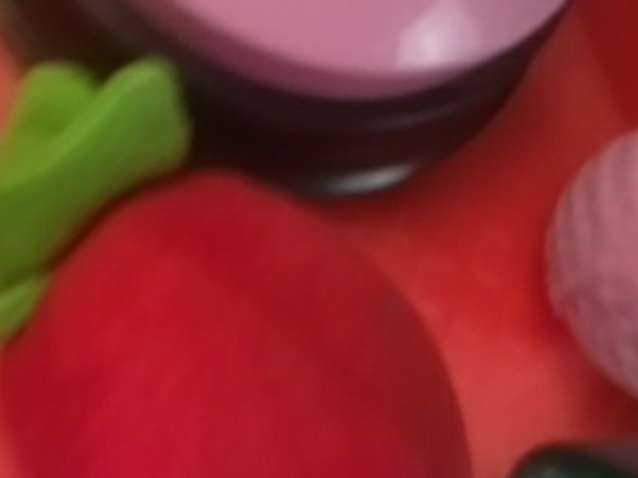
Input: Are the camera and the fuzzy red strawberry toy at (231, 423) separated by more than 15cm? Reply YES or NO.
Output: NO.
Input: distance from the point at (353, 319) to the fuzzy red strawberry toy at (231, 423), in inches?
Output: 0.6in.
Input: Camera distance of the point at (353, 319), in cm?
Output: 7.1cm.
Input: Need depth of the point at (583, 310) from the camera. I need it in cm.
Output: 10.1cm.
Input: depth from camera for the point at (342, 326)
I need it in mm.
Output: 70mm.
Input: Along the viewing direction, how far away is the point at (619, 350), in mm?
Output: 98mm.
